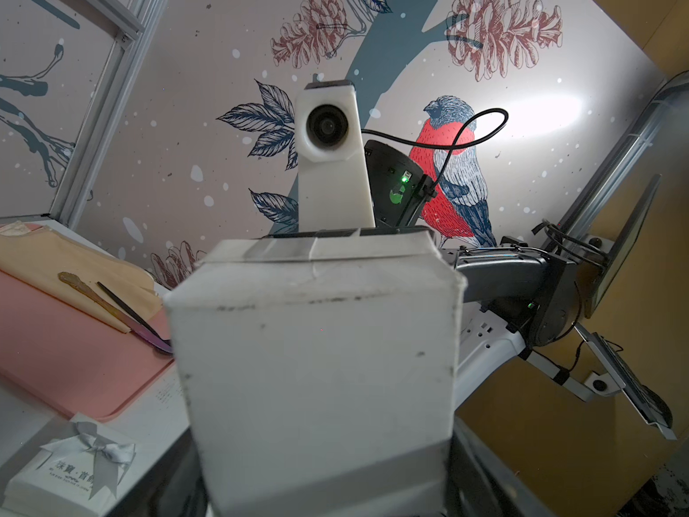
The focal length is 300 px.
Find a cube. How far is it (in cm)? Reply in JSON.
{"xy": [316, 368], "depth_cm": 7.2}
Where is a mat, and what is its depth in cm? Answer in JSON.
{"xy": [38, 341], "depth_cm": 38.6}
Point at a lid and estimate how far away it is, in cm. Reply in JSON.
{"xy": [75, 473], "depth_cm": 26.4}
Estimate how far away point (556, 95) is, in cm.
64.1
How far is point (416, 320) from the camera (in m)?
0.069
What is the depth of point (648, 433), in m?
0.879
